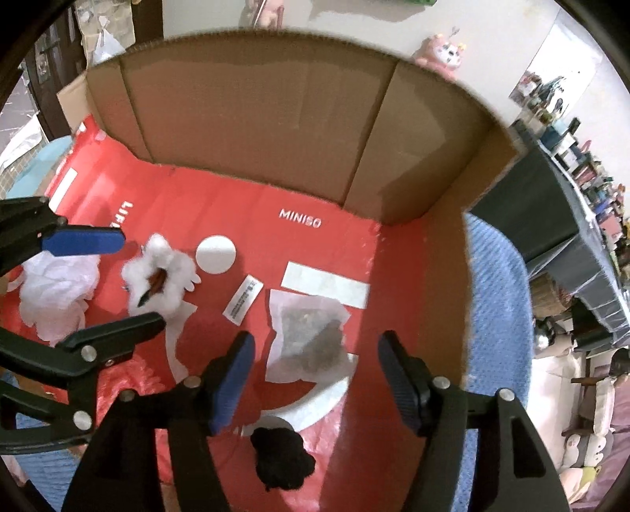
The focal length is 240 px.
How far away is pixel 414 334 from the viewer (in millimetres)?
147

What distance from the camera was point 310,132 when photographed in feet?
0.48

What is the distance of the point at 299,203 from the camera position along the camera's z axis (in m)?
0.20

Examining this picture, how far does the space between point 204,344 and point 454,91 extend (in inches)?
8.67

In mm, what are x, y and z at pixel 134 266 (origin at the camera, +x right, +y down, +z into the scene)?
(-132, -5, 139)

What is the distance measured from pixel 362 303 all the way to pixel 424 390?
108 mm

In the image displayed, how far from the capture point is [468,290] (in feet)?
0.35

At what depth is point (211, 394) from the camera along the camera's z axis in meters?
0.07

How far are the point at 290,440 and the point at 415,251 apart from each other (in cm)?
16.0

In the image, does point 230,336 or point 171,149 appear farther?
point 171,149

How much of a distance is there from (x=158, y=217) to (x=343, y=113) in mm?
171

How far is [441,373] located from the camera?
0.345ft

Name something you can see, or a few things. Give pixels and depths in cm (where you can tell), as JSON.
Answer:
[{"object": "mesh pouch", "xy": [307, 339]}, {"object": "red sheet", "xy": [244, 205], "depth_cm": 19.3}]

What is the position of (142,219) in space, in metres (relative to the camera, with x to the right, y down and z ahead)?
(-0.155, -0.048, 0.173)

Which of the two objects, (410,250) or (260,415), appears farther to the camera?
(410,250)

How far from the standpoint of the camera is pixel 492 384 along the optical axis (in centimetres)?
16.6

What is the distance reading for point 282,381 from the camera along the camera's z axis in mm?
145
